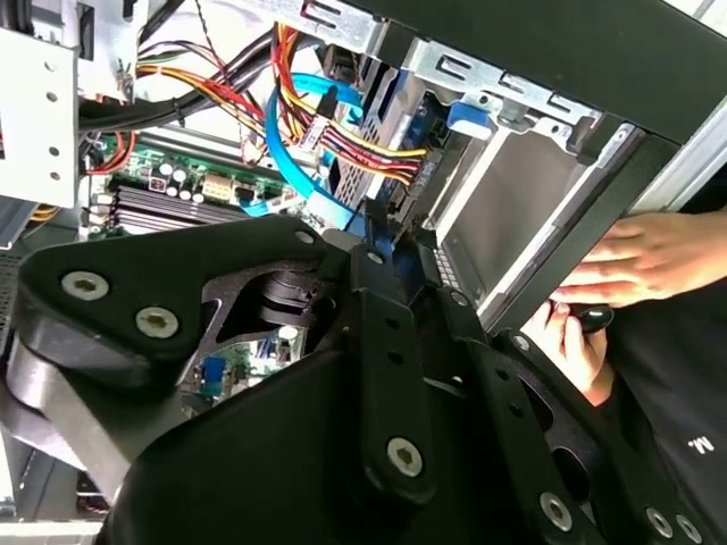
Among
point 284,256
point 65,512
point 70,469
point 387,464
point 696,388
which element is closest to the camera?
point 387,464

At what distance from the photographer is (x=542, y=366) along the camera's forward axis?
11.3cm

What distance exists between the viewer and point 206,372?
467 mm

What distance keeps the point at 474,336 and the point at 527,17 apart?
0.10 metres

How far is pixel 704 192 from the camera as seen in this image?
0.45 m

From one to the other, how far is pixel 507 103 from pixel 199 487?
0.17 meters

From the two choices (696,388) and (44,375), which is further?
(696,388)

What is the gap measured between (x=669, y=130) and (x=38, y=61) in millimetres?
224

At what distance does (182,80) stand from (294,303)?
7.24 inches

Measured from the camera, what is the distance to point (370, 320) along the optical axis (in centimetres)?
9.0

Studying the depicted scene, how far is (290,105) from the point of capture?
17.0 centimetres

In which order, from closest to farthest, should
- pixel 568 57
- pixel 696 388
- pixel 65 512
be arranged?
pixel 568 57, pixel 65 512, pixel 696 388

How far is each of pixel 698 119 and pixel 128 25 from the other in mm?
261

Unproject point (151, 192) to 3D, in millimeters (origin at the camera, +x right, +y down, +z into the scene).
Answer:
(-153, -57, 326)

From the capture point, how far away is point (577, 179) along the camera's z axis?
0.20 meters

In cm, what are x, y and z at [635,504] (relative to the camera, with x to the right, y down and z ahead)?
(5.0, 4.3, 8.1)

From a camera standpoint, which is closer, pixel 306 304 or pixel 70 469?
pixel 306 304

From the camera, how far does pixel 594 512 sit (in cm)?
8.7

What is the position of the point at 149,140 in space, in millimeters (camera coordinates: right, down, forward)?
(-150, -92, 316)

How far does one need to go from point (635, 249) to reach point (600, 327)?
0.325ft

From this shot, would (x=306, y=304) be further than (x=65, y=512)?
No

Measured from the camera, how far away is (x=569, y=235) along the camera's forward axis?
0.675 ft

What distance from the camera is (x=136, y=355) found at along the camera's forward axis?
64 mm
